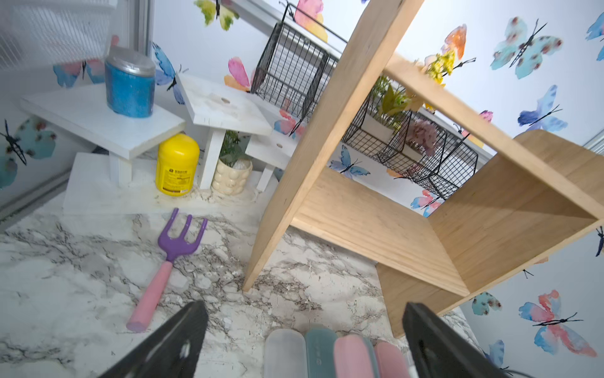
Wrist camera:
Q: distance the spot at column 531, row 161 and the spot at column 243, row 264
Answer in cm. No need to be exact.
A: 48 centimeters
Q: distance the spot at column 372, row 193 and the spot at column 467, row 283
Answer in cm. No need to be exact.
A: 24 centimeters
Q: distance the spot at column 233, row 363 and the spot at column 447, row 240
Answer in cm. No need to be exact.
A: 48 centimeters
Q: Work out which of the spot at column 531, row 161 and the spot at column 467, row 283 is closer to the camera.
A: the spot at column 531, row 161
